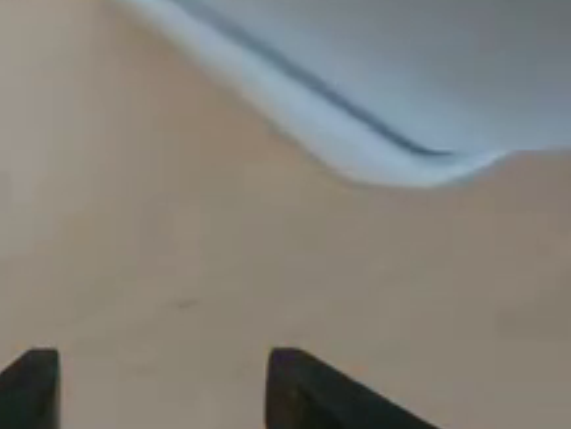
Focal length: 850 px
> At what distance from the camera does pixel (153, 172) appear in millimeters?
161
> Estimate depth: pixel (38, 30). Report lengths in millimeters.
156
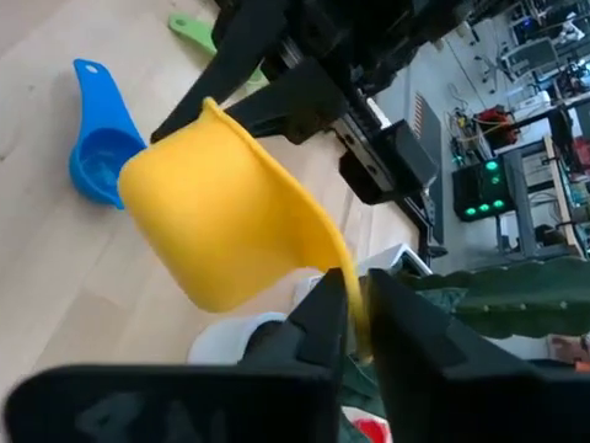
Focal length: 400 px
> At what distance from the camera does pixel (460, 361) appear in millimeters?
60
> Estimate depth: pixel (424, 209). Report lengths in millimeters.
837
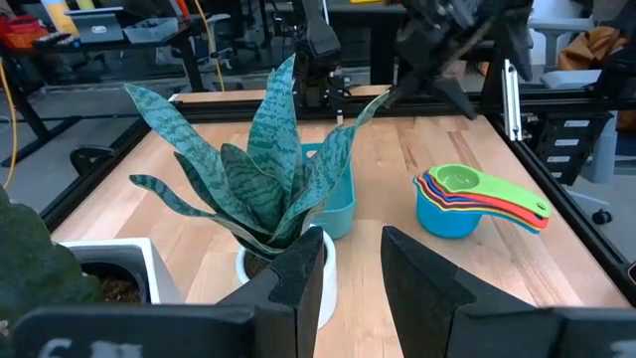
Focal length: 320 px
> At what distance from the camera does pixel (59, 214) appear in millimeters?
468
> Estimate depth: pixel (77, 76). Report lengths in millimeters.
3153
